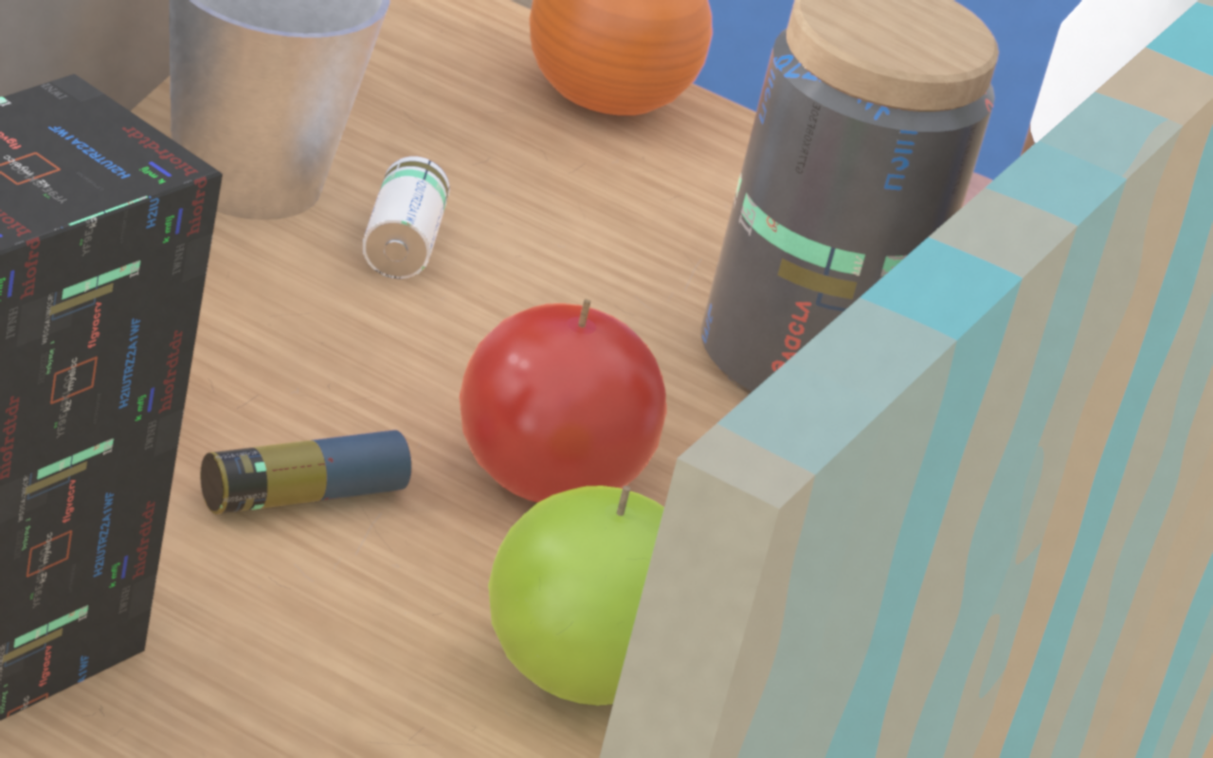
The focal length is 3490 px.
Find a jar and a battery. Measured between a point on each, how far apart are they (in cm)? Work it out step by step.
Jar: pixel (845, 169), depth ≈ 123.8 cm
Battery: pixel (406, 218), depth ≈ 131.0 cm
Gap across the image ≈ 16.1 cm
Depth gap = 131.0 − 123.8 = 7.2 cm
Straight-line distance = √(gap across the image² + depth gap²) = √(16.1² + 7.2²) = 17.6 cm
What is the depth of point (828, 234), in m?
1.253
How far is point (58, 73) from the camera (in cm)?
129.7
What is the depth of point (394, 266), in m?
1.319
